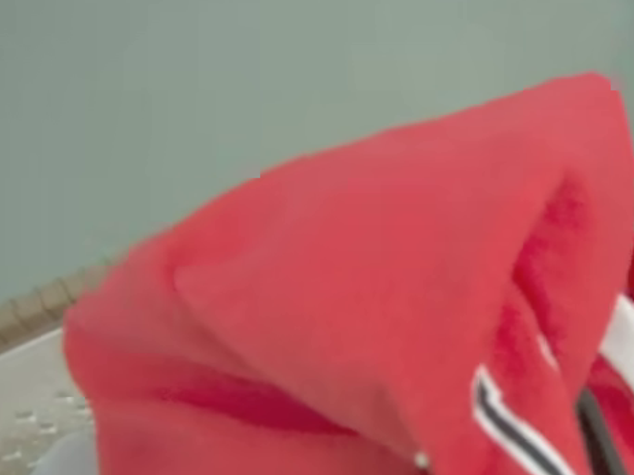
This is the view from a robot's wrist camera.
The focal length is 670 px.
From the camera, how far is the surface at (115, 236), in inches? 15.1 inches.
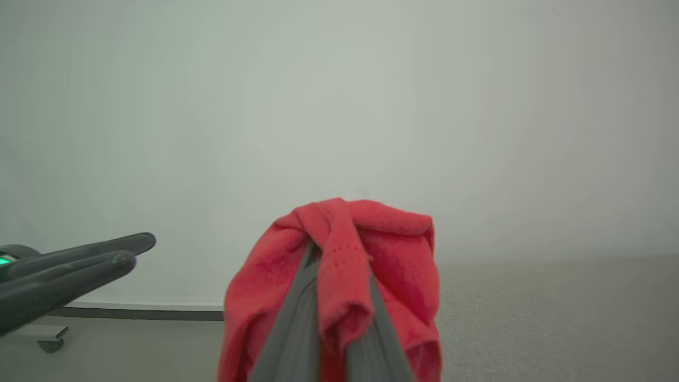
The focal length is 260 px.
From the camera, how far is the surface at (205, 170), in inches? 26.5 inches.
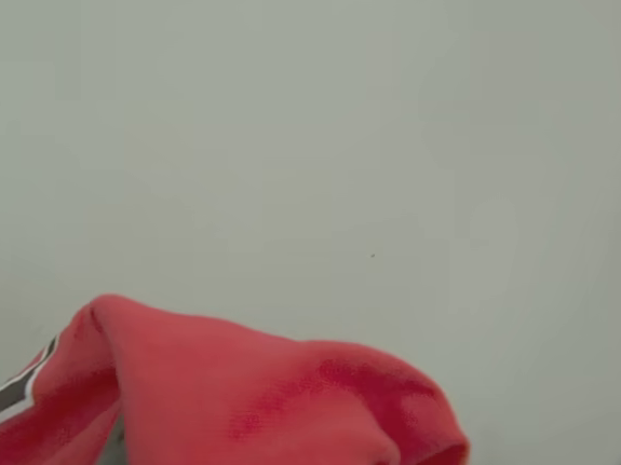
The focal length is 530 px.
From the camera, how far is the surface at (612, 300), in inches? 28.9 inches.
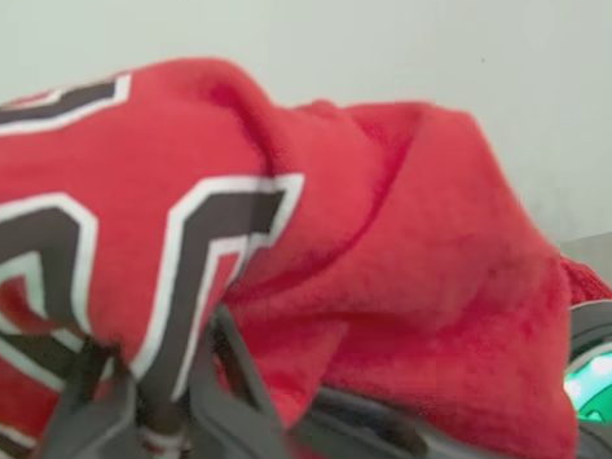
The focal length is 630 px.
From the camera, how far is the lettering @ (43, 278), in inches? 3.2 inches.
